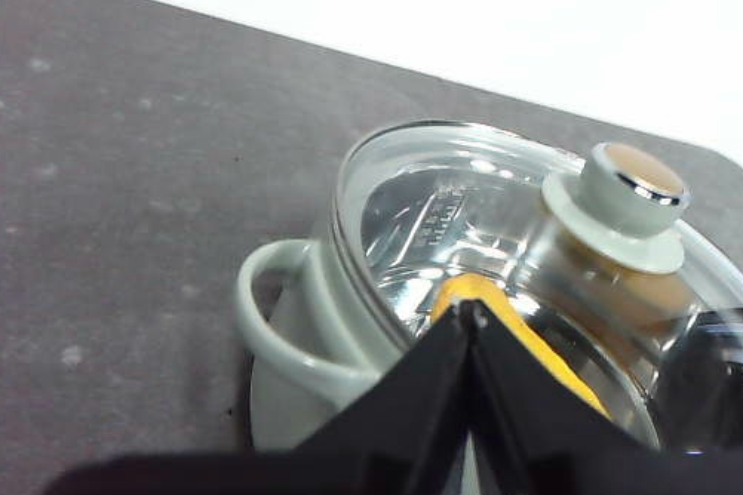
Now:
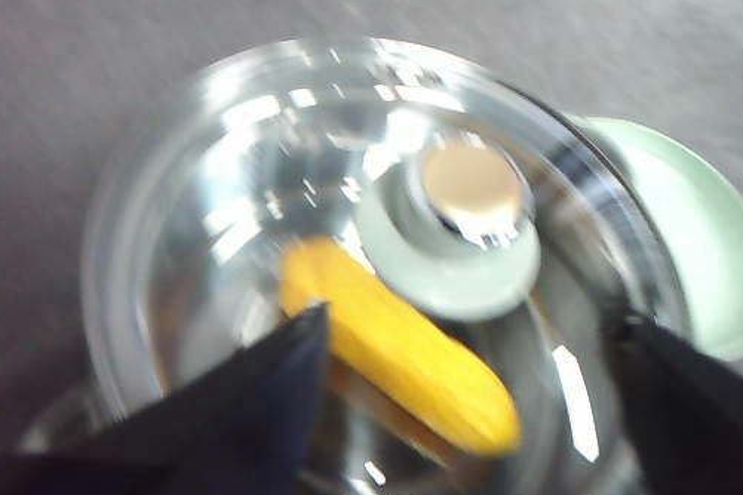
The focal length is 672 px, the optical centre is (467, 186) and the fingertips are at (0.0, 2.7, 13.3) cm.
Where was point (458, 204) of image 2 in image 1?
[633, 173]
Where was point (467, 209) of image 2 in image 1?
[640, 178]
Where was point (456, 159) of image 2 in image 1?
[632, 157]
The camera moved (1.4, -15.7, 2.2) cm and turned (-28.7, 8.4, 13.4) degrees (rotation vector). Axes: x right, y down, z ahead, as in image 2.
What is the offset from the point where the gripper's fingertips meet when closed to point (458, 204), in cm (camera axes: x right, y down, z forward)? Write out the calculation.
Match in image 1: (633, 173)
Lens distortion: small
With the camera's turn undone = (633, 173) rotated by (28.7, -8.4, -13.4) degrees = (496, -225)
Parallax in y = -225 - 204 = -429 px
Pixels from centre = -225 - 186 = -411 px
Depth = (focal length * move down - pixels from centre * move ahead) / parallax = (672 * (-15.7) - (-411) * 2.2) / (-429) = (-10550.4 - (-904.2)) / (-429) = -9646.2 / (-429) = 22.5 cm
Right of the camera = (x - centre x) * depth / focal length = (458 - 467) * 22.5 / 672 = -0.3 cm
Down from the camera = (y - centre y) * depth / focal length = (204 - 186) * 22.5 / 672 = 0.6 cm
Offset = (right, down, depth) - fingertips = (-0.3, 0.6, 22.5) - (0.0, 2.7, 13.3) = (-0.3, -2.1, 9.2) cm
Between the fingers? no
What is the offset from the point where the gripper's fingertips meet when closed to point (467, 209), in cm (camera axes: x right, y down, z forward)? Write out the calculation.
Match in image 1: (640, 178)
Lens distortion: small
With the camera's turn undone = (640, 178) rotated by (28.7, -8.4, -13.4) degrees = (505, -220)
Parallax in y = -220 - 209 = -429 px
Pixels from centre = -220 - 186 = -406 px
Depth = (focal length * move down - pixels from centre * move ahead) / parallax = (672 * (-15.7) - (-406) * 2.2) / (-429) = (-10550.4 - (-893.2)) / (-429) = -9657.2 / (-429) = 22.5 cm
Right of the camera = (x - centre x) * depth / focal length = (467 - 467) * 22.5 / 672 = 0.0 cm
Down from the camera = (y - centre y) * depth / focal length = (209 - 186) * 22.5 / 672 = 0.8 cm
Offset = (right, down, depth) - fingertips = (0.0, 0.8, 22.5) - (0.0, 2.7, 13.3) = (0.0, -1.9, 9.2) cm
Between the fingers? no
